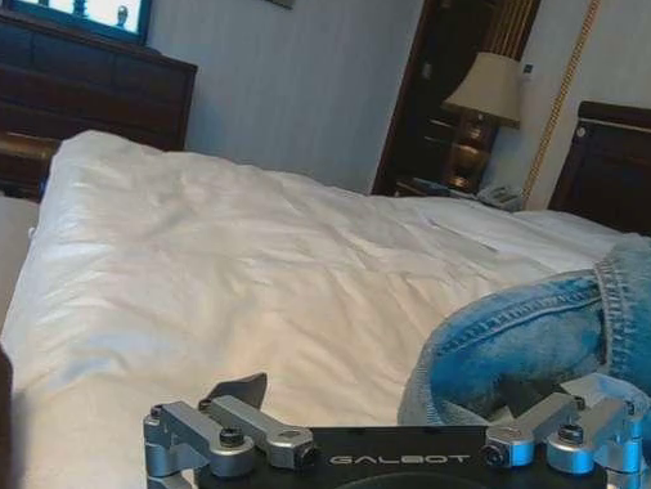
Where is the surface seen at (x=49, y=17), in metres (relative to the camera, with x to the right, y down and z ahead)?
(-1.476, -1.217, 2.855)

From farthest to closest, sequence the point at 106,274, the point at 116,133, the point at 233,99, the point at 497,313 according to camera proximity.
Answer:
the point at 233,99 > the point at 116,133 > the point at 106,274 > the point at 497,313

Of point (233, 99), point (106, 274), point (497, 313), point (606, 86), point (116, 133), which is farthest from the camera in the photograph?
point (233, 99)

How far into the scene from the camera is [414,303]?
0.75 meters

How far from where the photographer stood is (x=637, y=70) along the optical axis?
7.121 feet

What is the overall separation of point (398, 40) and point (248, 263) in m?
3.45

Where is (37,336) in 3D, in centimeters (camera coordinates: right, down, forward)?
(-23.4, 7.6, 42.4)

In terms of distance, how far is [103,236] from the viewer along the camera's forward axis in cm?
66.9

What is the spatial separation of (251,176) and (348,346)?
89.5 cm

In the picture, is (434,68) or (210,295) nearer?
(210,295)

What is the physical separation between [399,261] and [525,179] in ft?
6.56

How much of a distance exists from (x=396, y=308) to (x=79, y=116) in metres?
2.48

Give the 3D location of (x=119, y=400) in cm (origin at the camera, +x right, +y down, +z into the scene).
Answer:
(-14.4, 11.0, 35.9)

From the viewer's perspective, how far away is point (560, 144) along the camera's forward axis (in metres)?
2.49

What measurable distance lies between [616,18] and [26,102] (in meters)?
2.82

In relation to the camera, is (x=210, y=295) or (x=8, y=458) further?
(x=210, y=295)

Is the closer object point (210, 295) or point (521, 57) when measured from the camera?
point (210, 295)

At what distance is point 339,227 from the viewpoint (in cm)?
112.2

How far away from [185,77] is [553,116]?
194.8 cm

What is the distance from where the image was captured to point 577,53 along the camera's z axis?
2.46 meters

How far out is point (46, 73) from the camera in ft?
8.39

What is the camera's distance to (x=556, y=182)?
7.893 feet

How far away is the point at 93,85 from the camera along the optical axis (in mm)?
2649
